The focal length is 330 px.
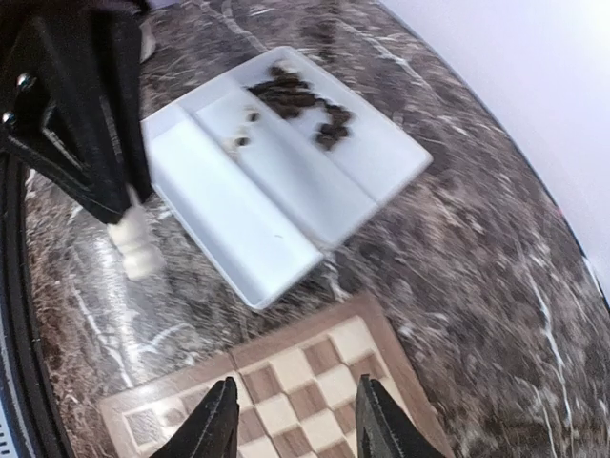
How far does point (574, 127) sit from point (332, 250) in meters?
0.403

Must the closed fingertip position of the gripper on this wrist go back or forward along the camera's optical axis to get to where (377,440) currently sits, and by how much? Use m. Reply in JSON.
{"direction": "back", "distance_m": 0.021}

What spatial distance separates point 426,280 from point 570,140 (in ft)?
1.056

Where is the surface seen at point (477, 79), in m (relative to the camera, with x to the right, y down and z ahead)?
(0.318, -0.262, 0.470)

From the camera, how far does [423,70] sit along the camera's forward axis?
0.481 metres

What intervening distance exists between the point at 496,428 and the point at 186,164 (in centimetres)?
47.4

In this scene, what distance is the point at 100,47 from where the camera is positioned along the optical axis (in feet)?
0.319

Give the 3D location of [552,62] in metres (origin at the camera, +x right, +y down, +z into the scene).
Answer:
(0.369, -0.241, 0.327)

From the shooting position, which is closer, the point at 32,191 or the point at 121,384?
the point at 121,384

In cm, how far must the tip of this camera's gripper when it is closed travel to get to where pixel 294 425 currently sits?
19.3

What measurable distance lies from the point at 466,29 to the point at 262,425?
0.638m

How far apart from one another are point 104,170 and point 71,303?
286 millimetres

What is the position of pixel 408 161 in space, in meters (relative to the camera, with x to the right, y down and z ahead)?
(0.139, -0.084, 0.384)

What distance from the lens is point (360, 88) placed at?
1.461ft

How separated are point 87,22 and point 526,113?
56.1cm

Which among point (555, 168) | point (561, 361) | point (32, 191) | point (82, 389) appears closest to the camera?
point (82, 389)

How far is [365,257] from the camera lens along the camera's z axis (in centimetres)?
34.2

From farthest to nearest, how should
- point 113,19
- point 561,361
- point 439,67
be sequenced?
point 439,67 → point 561,361 → point 113,19

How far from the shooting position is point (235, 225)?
13.54 inches

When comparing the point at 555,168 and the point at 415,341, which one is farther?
the point at 555,168

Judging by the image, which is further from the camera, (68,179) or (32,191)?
(32,191)

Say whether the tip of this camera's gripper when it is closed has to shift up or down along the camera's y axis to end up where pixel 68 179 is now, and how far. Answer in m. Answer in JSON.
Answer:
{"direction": "up", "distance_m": 0.071}

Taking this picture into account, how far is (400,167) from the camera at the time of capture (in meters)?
0.385

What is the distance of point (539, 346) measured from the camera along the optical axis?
0.308 meters

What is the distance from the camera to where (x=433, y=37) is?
1.687 feet

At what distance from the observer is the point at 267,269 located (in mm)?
326

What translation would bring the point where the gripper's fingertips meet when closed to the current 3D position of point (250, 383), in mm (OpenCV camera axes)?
(-40, 81, 167)
